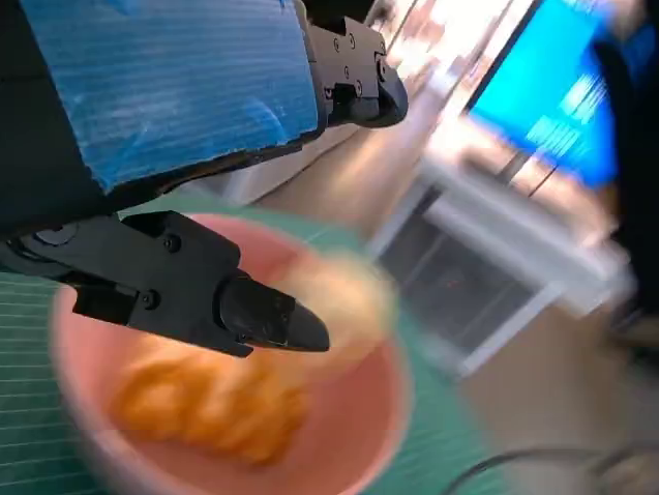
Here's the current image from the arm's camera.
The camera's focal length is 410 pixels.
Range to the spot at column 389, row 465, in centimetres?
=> About 31.8 cm from the camera.
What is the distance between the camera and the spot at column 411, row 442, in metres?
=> The spot at column 411, row 442 sits about 0.348 m away.
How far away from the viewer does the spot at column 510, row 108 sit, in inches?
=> Roughly 41.2 in.
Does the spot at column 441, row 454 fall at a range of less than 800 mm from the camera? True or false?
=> true
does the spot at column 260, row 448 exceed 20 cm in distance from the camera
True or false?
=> true
